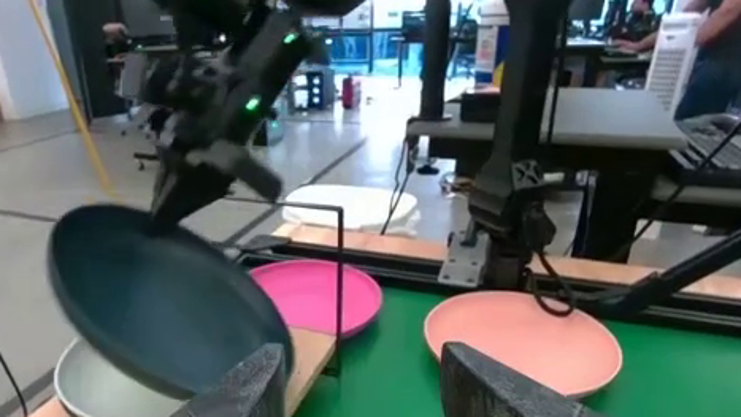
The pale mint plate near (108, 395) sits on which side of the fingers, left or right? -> left
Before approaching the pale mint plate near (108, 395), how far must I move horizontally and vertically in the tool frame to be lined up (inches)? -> 7.8 to the left / 7.6 down
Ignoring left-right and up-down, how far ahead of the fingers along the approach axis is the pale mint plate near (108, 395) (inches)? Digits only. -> 11.8
